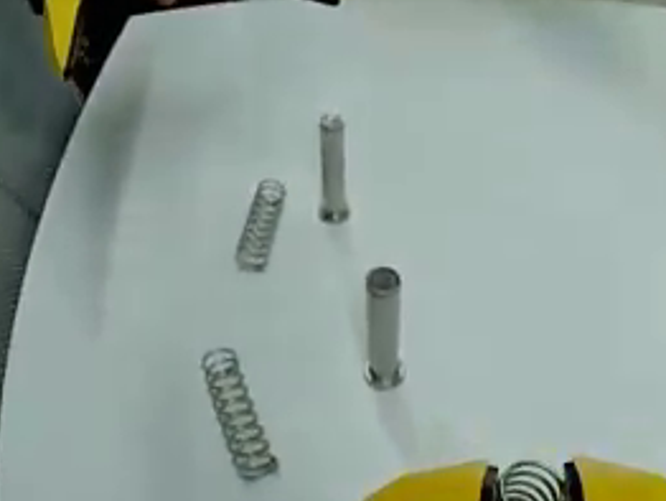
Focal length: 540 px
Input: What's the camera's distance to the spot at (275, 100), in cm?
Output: ~38.0 cm
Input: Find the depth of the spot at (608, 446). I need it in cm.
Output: ~18.1 cm
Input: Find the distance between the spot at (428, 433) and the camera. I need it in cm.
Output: ~19.5 cm
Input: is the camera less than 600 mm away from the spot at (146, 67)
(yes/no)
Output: Yes
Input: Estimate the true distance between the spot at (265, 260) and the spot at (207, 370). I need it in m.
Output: ~0.064 m
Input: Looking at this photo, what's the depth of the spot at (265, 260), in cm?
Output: ~26.0 cm
